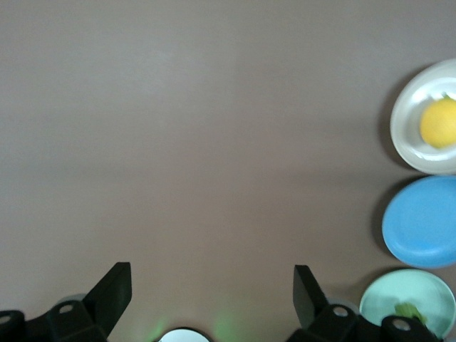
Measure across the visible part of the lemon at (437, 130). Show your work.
Actual size ~ 8.0 cm
Edge pixels: (437, 100), (437, 147)
Size in the image = 147 - 100 = 47 px
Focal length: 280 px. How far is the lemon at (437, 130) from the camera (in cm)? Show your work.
Distance from the camera = focal length * actual size / size in the image = 280 * 8.0 / 47 = 47.7 cm
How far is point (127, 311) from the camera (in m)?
0.69
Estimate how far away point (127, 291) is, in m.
0.15
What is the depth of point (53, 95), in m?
0.55
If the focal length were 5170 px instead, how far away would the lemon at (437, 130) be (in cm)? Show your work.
Distance from the camera = focal length * actual size / size in the image = 5170 * 8.0 / 47 = 880.0 cm
